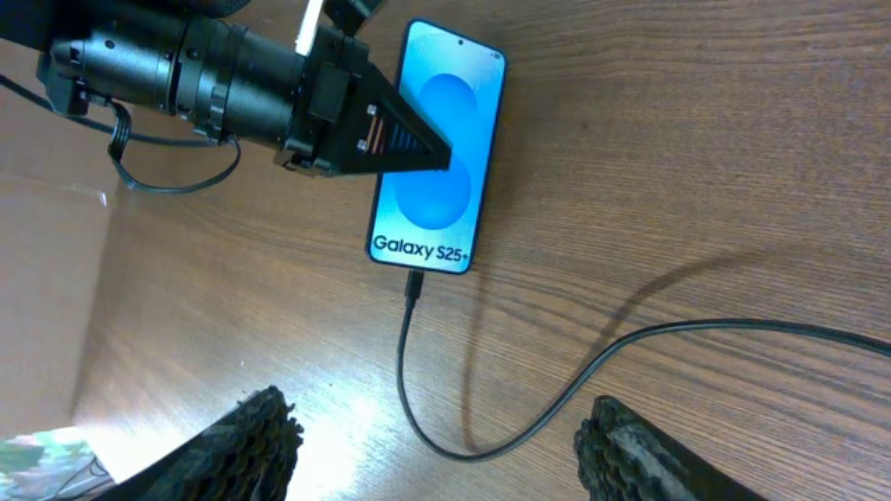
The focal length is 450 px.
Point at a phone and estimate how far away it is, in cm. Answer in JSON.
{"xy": [453, 68], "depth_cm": 29.5}
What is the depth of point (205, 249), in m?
0.556
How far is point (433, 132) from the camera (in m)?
0.285
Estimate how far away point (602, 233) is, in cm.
27.2
